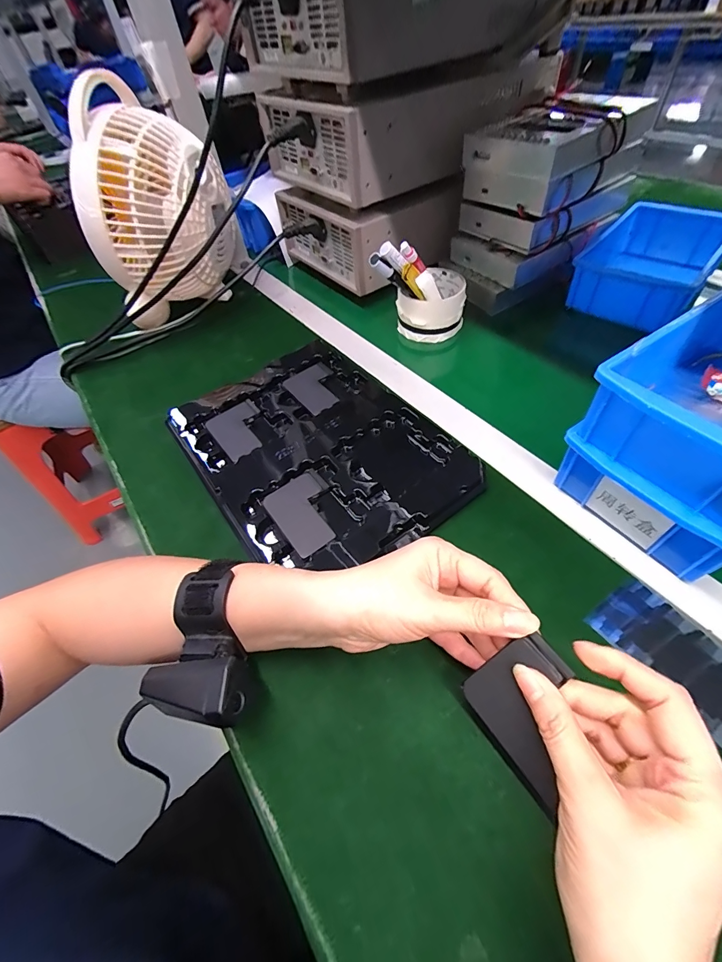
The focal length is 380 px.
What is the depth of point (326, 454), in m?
0.38
